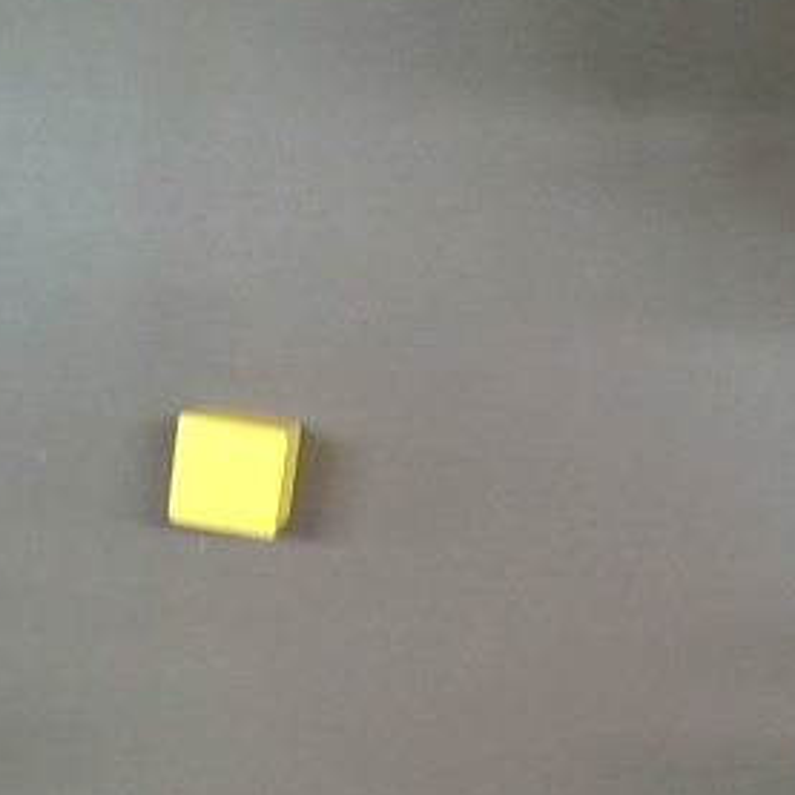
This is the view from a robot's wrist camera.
[request] How wide does the block measure in inches?
[reply] 2.2 inches
[request] Need depth of the block from the camera. (Unit: inches)
[reply] 19.9 inches
